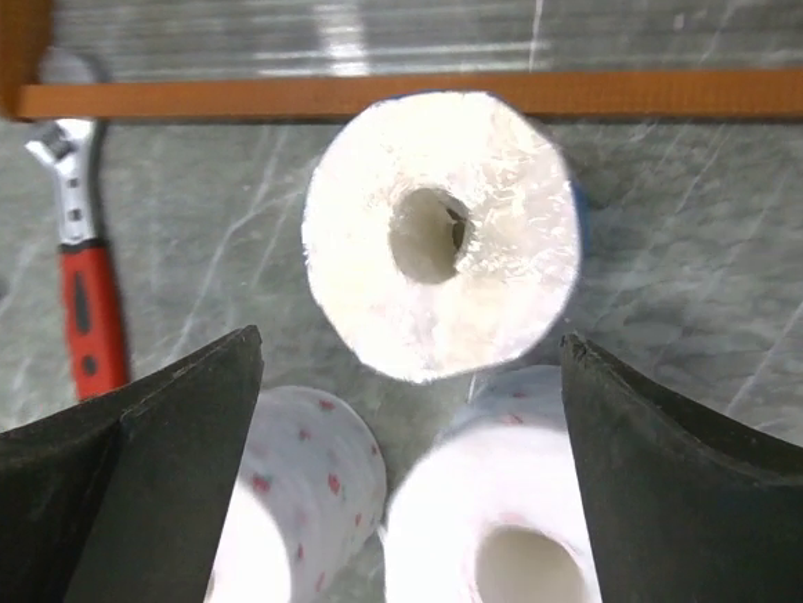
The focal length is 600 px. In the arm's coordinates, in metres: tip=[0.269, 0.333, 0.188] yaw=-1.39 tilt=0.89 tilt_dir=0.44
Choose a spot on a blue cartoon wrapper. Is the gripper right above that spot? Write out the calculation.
Blue cartoon wrapper: at (441, 233)
Where the gripper would land: (476, 314)
Offset right in the image ~ -0.015 m
Offset up in the image ~ 0.030 m
Image right, in the arm's axes = (cos(yaw), sin(yaw)) = (cos(-1.39), sin(-1.39)) = (0.180, -0.984)
Image up, in the arm's axes = (-sin(yaw), cos(yaw)) = (0.984, 0.180)
Move = offset right * image right + offset up * image up = -0.015 * (0.180, -0.984) + 0.030 * (0.984, 0.180) = (0.027, 0.020) m
Goal = tip + move = (0.269, 0.333) + (0.027, 0.020) = (0.296, 0.353) m
Distance to move = sqrt(0.027**2 + 0.020**2) = 0.034 m
Lined up (within 0.02 m)? 0.034 >= 0.02, so no
